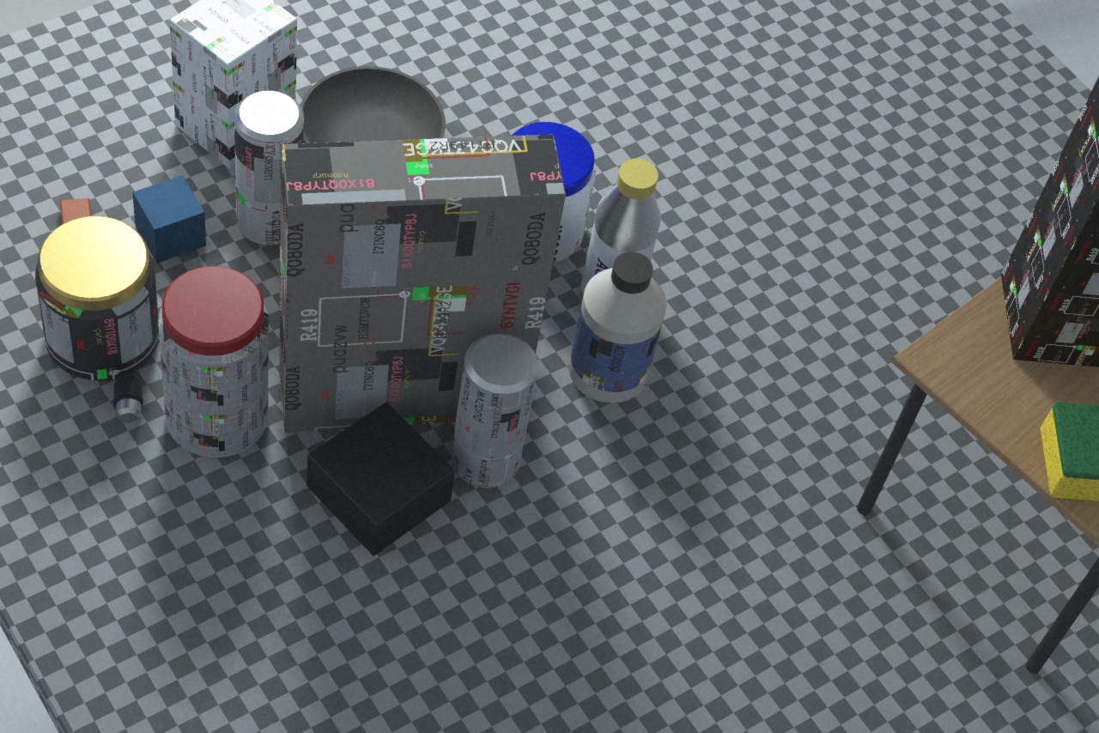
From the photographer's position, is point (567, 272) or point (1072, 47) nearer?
point (567, 272)

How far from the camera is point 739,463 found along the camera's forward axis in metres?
1.53

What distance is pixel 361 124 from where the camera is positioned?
5.536 ft

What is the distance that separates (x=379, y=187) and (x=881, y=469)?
1.455 ft

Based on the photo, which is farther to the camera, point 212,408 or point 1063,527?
point 1063,527

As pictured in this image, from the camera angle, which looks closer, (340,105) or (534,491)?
(534,491)

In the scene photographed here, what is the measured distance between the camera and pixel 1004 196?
1.73 metres

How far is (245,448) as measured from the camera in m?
1.48

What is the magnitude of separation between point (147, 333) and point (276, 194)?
0.505 ft

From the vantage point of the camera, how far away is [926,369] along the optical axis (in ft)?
4.47

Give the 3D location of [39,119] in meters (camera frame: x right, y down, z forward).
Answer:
(-0.430, -0.208, 1.653)

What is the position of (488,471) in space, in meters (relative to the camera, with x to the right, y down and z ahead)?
(-0.045, 0.079, 1.469)

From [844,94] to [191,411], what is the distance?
0.69 m

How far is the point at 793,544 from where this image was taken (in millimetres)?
1496

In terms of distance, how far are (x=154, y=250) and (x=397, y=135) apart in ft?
0.80

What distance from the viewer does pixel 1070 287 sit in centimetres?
130.8

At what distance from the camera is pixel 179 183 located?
5.168 feet
